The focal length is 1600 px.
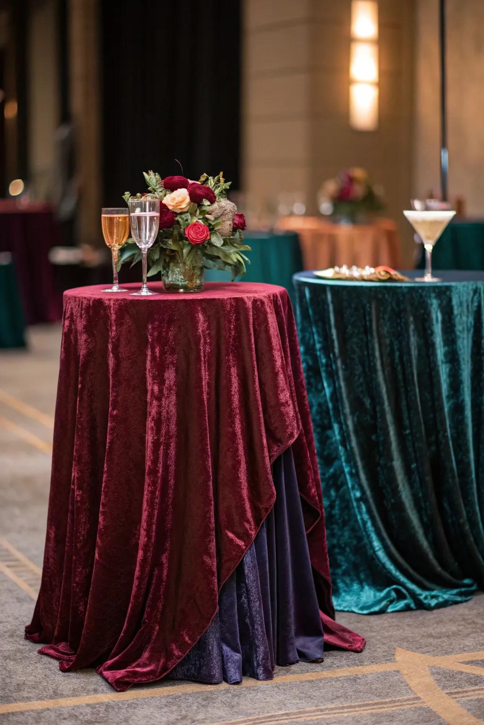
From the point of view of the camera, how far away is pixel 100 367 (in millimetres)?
3615

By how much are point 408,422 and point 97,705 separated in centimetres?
143

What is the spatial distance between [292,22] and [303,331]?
8.83 metres

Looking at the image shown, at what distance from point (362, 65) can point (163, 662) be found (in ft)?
33.9

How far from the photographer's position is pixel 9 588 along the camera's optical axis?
4.64 m

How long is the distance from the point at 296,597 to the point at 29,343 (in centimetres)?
851

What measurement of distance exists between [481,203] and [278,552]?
29.3ft

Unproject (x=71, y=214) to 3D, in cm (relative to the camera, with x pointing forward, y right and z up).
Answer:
(1850, -198, 172)

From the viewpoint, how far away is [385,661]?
3826 millimetres

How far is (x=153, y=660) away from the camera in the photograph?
11.9 feet

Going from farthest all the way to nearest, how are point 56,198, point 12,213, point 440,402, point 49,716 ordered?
point 56,198 > point 12,213 > point 440,402 > point 49,716

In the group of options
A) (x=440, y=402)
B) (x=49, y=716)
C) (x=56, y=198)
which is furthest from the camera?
(x=56, y=198)

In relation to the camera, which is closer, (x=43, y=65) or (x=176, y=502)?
(x=176, y=502)

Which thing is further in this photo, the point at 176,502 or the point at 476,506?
the point at 476,506

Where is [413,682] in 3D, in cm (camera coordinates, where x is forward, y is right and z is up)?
(363, 39, -73)

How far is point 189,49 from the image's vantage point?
15266mm

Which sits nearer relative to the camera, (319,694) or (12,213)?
(319,694)

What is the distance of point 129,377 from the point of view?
3.55 m

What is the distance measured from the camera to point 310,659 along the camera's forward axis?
3.84m

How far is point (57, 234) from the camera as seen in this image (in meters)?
16.5

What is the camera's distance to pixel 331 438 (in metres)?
4.60

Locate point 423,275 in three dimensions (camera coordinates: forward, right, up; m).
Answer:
(4.98, 0.56, 0.27)

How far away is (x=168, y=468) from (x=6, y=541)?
1.89 m
